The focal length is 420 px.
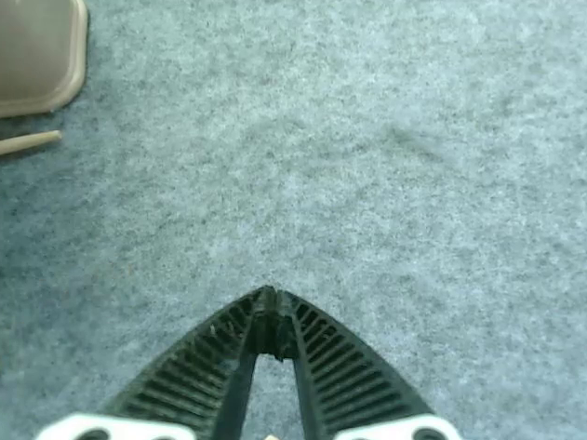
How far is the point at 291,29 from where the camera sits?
0.202m

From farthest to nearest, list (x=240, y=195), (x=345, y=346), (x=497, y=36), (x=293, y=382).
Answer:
(x=497, y=36), (x=240, y=195), (x=293, y=382), (x=345, y=346)

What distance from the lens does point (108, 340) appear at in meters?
0.150

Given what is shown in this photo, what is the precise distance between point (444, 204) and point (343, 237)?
0.043 m

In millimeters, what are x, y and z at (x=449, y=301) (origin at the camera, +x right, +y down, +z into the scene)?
(57, 30, 151)

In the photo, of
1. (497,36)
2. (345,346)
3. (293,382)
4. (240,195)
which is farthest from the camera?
(497,36)

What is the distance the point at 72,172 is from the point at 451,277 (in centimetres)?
15.7

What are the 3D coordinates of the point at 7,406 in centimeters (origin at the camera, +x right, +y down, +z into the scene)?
(-9.7, 6.3, 14.3)

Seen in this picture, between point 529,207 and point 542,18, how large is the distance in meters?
0.103

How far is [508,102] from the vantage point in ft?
0.598

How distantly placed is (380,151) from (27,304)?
14.7cm

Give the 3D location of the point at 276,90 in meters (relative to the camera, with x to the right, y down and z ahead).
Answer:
(-0.007, -0.058, 0.189)

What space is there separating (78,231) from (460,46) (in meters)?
0.185

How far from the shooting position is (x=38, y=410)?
142 millimetres

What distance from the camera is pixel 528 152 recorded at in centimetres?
17.3

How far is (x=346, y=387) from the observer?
0.276 ft

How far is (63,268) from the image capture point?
6.27 inches

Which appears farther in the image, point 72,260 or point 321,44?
point 321,44

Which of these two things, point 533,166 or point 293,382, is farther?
point 533,166

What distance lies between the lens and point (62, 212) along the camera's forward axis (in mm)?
169

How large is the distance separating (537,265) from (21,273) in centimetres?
19.2

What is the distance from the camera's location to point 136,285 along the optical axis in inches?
6.16

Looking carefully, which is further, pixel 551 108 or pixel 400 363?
pixel 551 108
